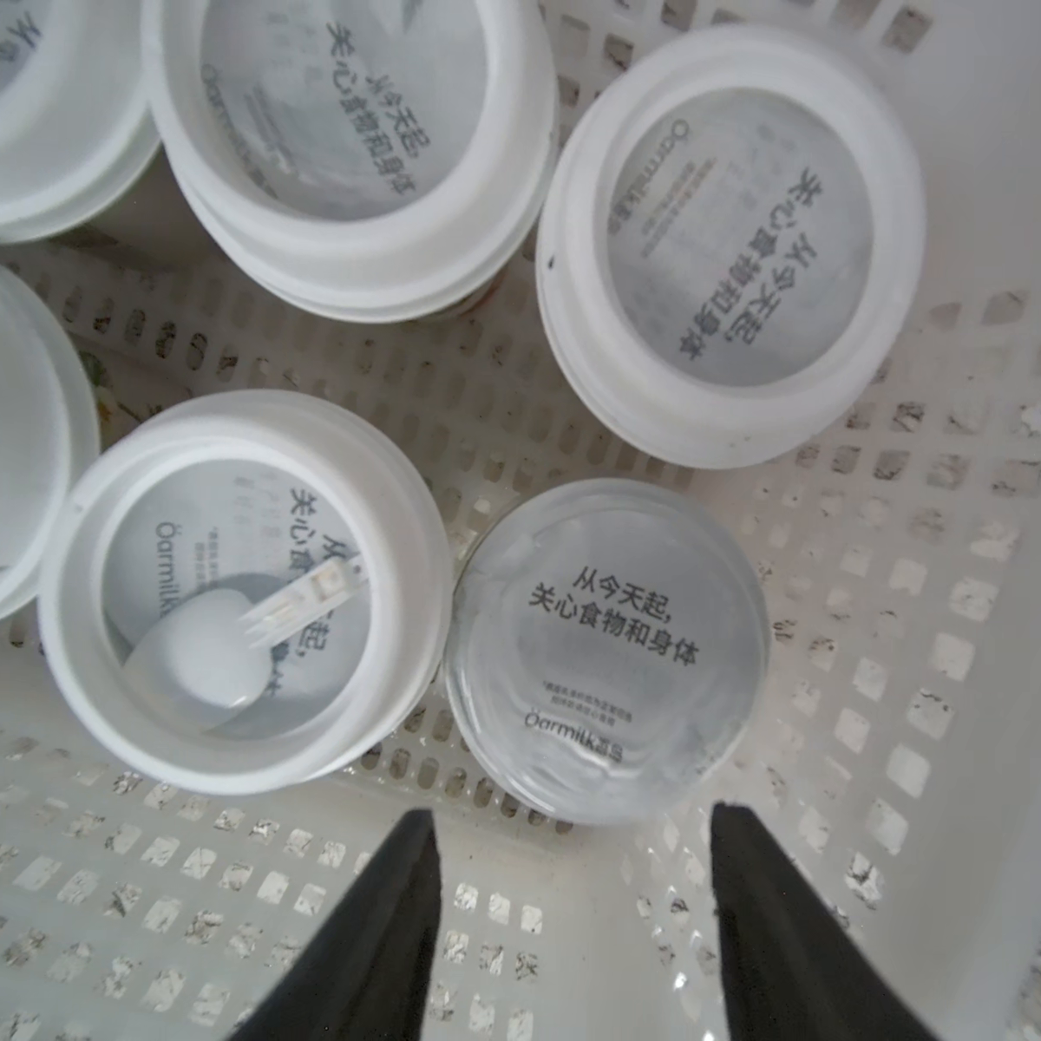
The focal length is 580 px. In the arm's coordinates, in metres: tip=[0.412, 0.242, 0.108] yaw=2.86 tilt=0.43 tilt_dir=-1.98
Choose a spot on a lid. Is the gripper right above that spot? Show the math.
Lid: pixel (606, 644)
Where the gripper would land: (557, 756)
Gap right in the picture ≈ 0.011 m
Gap up in the picture ≈ 0.023 m
Picture right, in the arm's axes = (cos(yaw), sin(yaw)) = (cos(2.86), sin(2.86)) = (-0.961, 0.278)
Picture up, in the arm's axes = (-sin(yaw), cos(yaw)) = (-0.278, -0.961)
Move = gap right × picture right + gap up × picture up = 0.011 × (-0.961, 0.278) + 0.023 × (-0.278, -0.961) = (-0.017, -0.019) m
Goal = tip + move = (0.412, 0.242) + (-0.017, -0.019) = (0.395, 0.223) m
Distance to move = √((-0.017)² + (-0.019)²) = 0.025 m
Lined up (within 0.02 m)? 0.025 ≥ 0.02, so no
